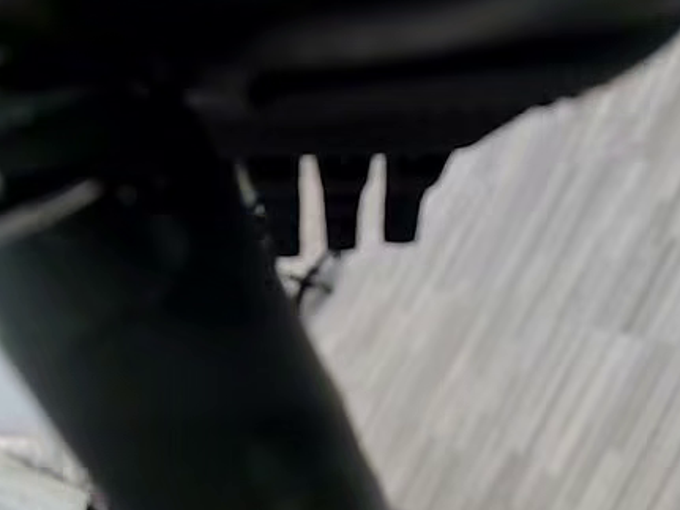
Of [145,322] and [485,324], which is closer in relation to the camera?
[145,322]

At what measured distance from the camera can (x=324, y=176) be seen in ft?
0.351

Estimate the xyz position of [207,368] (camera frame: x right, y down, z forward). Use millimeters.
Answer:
(-24, 21, 86)

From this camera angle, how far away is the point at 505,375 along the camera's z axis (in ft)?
4.028

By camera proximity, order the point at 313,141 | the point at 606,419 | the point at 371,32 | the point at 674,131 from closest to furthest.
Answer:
1. the point at 371,32
2. the point at 313,141
3. the point at 606,419
4. the point at 674,131

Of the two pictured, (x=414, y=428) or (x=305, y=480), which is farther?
(x=414, y=428)

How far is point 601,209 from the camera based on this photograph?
118.9 cm

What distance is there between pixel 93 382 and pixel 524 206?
1554mm

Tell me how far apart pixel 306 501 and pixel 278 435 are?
0.016 meters

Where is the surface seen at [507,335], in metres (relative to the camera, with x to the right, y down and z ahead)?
(0.454, 0.218, 1.290)

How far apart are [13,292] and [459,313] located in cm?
155.0

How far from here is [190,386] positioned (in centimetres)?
8.6

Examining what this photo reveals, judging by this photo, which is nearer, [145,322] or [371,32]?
[371,32]

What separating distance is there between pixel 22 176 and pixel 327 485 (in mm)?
80

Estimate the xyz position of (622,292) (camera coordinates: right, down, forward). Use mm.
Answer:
(605, 81, 1022)

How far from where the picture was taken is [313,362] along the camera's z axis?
0.334 ft

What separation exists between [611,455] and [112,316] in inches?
40.51

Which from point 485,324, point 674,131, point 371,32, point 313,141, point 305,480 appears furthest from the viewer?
point 485,324

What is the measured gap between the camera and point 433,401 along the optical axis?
145.9 centimetres

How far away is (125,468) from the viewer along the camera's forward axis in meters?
0.088

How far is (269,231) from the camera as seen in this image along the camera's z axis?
11.4 cm

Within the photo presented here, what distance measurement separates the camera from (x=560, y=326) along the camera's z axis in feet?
3.732

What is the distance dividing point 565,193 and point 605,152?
0.142m
